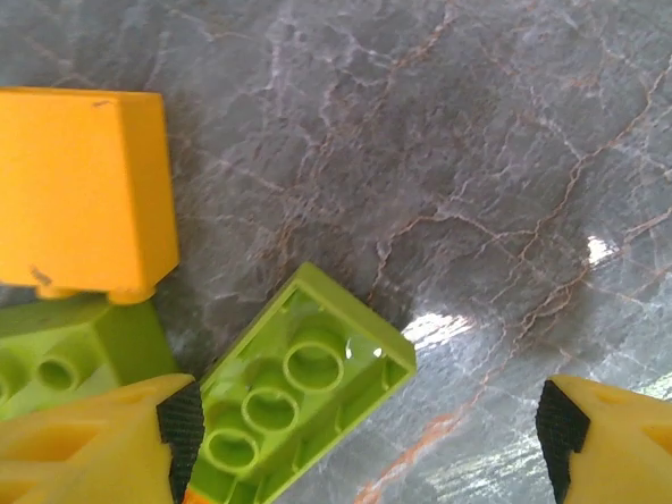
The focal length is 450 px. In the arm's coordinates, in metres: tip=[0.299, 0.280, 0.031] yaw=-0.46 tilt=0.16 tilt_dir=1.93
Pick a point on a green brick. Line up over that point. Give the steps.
Green brick: at (319, 361)
Going straight down, the gripper lands at: (371, 383)
Gap right in the picture ≈ -0.011 m
Gap up in the picture ≈ 0.002 m
Picture right, in the arm's axes = (cos(yaw), sin(yaw)) = (cos(-0.46), sin(-0.46)) = (0.896, -0.444)
Picture up, in the arm's axes = (-sin(yaw), cos(yaw)) = (0.444, 0.896)
Move = gap right · picture right + gap up · picture up = -0.011 · (0.896, -0.444) + 0.002 · (0.444, 0.896) = (-0.009, 0.007) m
New position = tip + move = (0.299, 0.280) + (-0.009, 0.007) = (0.290, 0.287) m
Length of the move = √((-0.009)² + 0.007²) = 0.011 m
Lined up before moving (within 0.02 m)? 0.011 < 0.02, so yes
